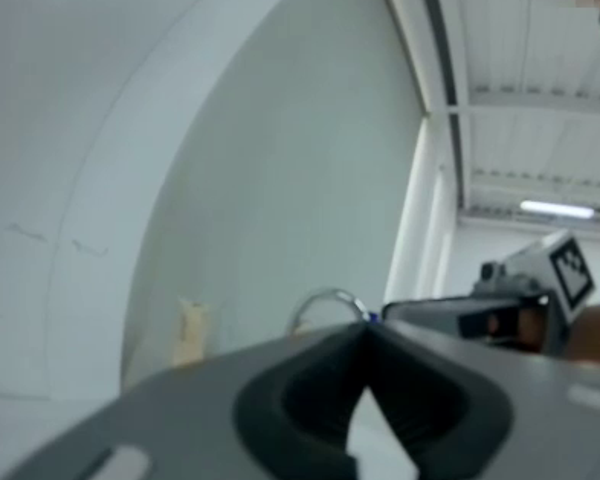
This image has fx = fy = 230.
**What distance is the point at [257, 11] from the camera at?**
Roughly 292 millimeters

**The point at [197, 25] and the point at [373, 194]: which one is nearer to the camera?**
The point at [197, 25]

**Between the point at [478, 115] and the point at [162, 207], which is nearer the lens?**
The point at [162, 207]

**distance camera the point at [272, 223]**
Roughly 667 millimeters

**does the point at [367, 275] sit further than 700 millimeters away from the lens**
Yes

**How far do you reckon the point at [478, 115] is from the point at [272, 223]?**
Roughly 2410 millimeters

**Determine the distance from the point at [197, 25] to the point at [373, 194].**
Roughly 1046 millimeters

